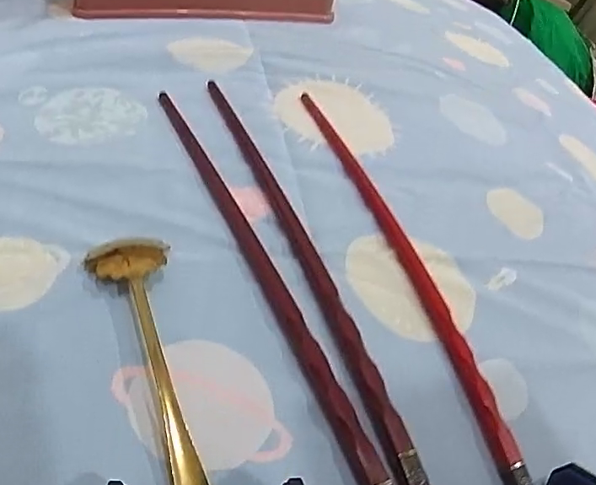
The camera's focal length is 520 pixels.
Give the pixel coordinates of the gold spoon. (174, 418)
